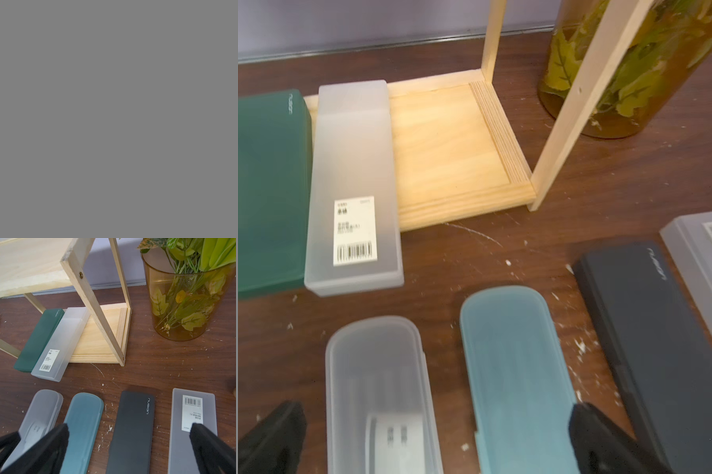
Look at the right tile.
the barcode label @ (355, 231) side relative to gripper (left/right) ... Left
the dark green pencil case @ (260, 192) distance from fingertips ... 21.8 centimeters
forward gap from fingertips along the gripper's axis to the barcode label @ (355, 231) ... 13.0 centimeters
